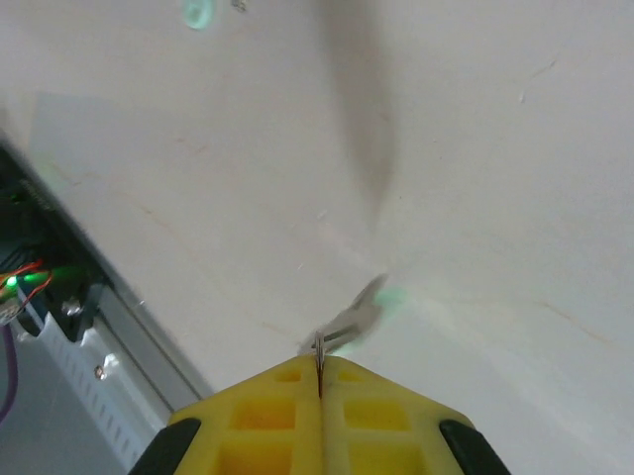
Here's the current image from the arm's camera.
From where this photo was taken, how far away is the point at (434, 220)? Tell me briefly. Close to 13.6 cm.
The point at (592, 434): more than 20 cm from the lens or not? nope
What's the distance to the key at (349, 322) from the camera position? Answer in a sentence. It's about 16.0 cm away.
